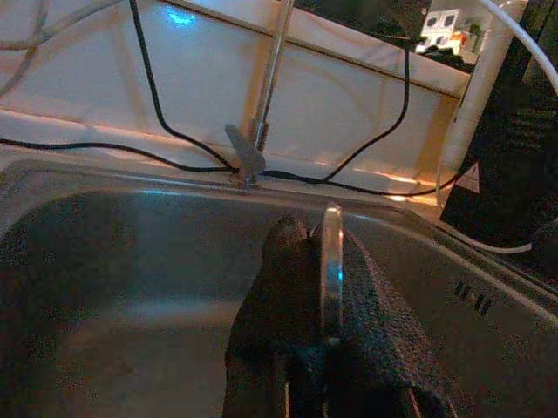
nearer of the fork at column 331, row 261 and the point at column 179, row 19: fork at column 331, row 261
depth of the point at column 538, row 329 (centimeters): 34
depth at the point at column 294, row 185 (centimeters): 54
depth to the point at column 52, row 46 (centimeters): 38
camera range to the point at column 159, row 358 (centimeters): 39
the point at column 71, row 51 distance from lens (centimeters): 38
